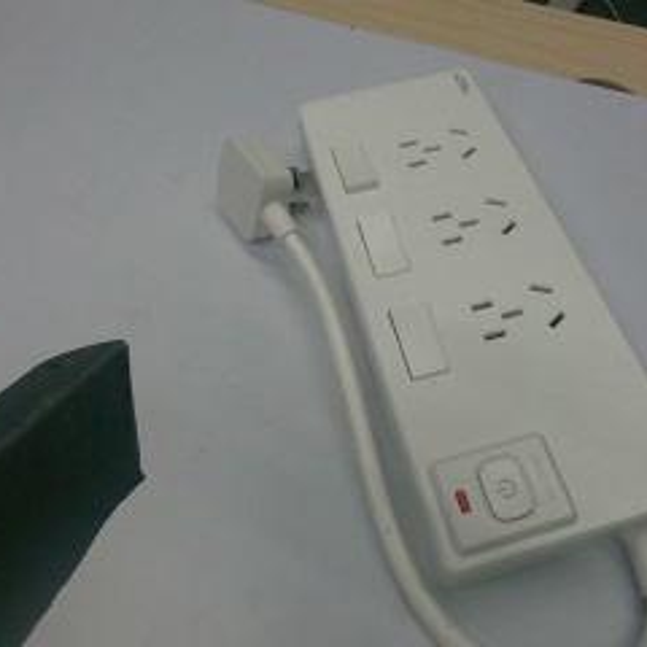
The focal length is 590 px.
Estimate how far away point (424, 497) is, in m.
0.179
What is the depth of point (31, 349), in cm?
24.2
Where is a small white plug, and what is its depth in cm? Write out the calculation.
Location: (254, 176)
Edge pixels: (257, 138), (257, 238)
Span in the image = 238 - 138 = 100 px
Actual span ≈ 4.2 cm
Depth = focal length · actual span / span in the image = 590 · 4.2 / 100 = 24.8 cm
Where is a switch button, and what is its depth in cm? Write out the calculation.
Location: (502, 473)
Edge pixels: (494, 458), (517, 519)
Span in the image = √((517 - 494)² + (519 - 458)²) = 65 px
Actual span ≈ 1.9 cm
Depth = focal length · actual span / span in the image = 590 · 1.9 / 65 = 17.2 cm
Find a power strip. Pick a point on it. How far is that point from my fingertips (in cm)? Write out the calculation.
Where the fingertips would meet: at (406, 357), depth ≈ 11.2 cm
Power strip: at (540, 451), depth ≈ 18.3 cm
Forward = object depth - fingertip depth = 18.3 - 11.2 = 7.1 cm
Right of the fingertips ≈ 4.8 cm
Down from the fingertips ≈ 3.4 cm
Total distance = √(forward² + right² + down²) = √(7.1² + 4.8² + 3.4²) = 9.2 cm
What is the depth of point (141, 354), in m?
0.238
